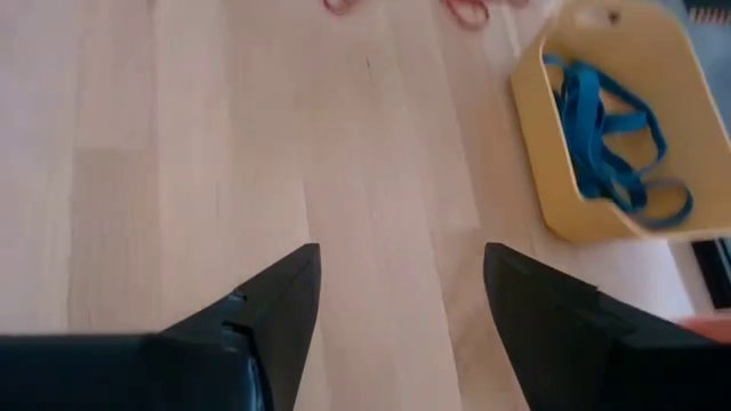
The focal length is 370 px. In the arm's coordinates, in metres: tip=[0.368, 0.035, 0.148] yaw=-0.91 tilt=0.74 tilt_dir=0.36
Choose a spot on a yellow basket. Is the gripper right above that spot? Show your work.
Yellow basket: pixel (620, 34)
Where the gripper would land: (321, 304)
Offset right in the picture ≈ 0.259 m
Offset up in the picture ≈ 0.243 m
Picture right, in the arm's axes = (cos(yaw), sin(yaw)) = (cos(-0.91), sin(-0.91)) = (0.614, -0.790)
Picture up, in the arm's axes = (-sin(yaw), cos(yaw)) = (0.790, 0.614)
Move = offset right · picture right + offset up · picture up = 0.259 · (0.614, -0.790) + 0.243 · (0.790, 0.614) = (0.351, -0.055) m
Target = tip + move = (0.368, 0.035) + (0.351, -0.055) = (0.719, -0.020) m
Distance to move = √(0.351² + (-0.055)²) = 0.355 m
Lined up (within 0.02 m)? 0.355 ≥ 0.02, so no
